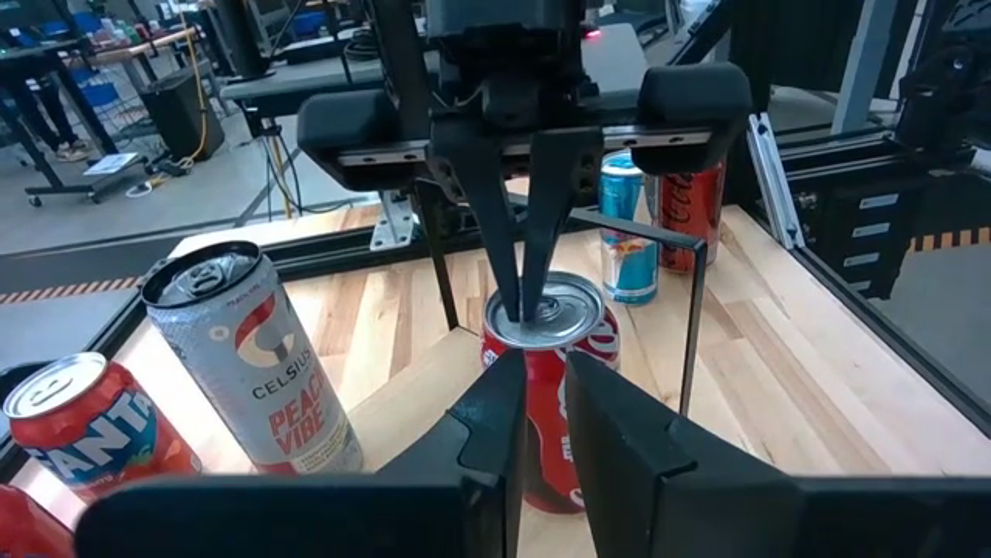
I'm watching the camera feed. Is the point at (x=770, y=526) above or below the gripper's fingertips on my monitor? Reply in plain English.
The point at (x=770, y=526) appears below the gripper's fingertips in the camera image.

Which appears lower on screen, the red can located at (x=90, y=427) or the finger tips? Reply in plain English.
In the 2D image, the red can located at (x=90, y=427) appears lower than the finger tips.

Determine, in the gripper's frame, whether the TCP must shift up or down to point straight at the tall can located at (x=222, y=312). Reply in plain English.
Shift down.

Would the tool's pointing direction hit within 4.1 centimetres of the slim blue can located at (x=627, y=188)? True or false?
false

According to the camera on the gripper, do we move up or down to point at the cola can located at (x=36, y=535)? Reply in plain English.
Down, in the image.

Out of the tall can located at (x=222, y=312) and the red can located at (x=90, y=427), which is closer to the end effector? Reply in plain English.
Go with the tall can.

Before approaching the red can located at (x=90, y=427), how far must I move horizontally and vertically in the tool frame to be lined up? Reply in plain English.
It's 26.1 centimetres to the left and 13.1 centimetres down.

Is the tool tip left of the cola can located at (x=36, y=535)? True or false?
false

